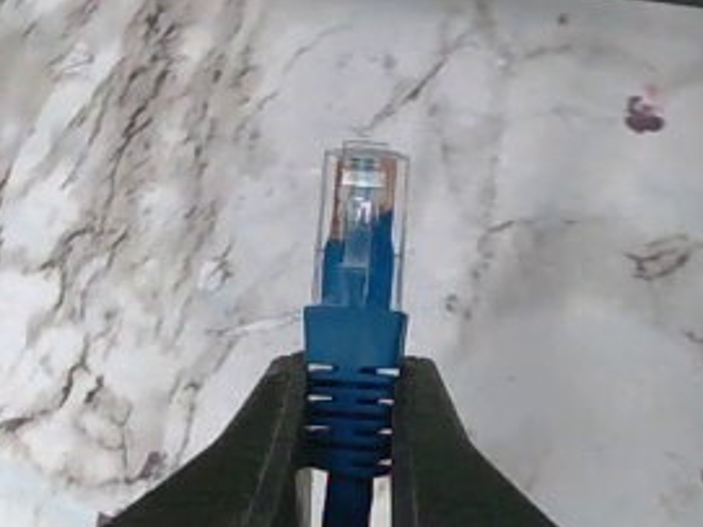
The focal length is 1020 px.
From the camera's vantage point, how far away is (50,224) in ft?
0.824

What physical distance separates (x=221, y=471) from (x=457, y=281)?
0.438 ft

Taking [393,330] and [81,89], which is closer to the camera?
[393,330]

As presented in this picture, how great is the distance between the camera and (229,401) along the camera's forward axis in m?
0.233

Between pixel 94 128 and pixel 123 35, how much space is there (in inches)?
0.99

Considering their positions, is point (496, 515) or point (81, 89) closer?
point (496, 515)

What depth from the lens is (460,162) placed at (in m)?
0.234

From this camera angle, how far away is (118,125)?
25.3 centimetres

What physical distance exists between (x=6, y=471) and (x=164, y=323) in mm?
50

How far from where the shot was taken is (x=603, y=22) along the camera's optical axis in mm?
234

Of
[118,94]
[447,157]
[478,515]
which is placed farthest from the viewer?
[118,94]

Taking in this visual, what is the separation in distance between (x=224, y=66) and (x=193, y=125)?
0.017 meters

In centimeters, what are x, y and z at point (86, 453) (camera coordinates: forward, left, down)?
(23.8, 6.1, 4.4)

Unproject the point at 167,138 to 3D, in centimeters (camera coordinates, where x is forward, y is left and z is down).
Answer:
(25.0, 4.5, -3.0)

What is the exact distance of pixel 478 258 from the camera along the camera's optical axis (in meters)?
0.228

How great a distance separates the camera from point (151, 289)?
24.3 centimetres

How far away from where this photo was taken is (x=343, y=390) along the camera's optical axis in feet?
0.455

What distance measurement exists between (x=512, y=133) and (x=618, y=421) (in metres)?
0.069

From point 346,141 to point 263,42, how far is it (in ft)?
0.111

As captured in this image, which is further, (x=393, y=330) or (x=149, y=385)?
(x=149, y=385)

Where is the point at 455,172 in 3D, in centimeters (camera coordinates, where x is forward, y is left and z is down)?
(23.3, -2.4, -2.1)

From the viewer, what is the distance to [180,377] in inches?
9.32

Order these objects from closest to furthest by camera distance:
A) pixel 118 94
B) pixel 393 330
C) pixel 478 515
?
pixel 478 515
pixel 393 330
pixel 118 94
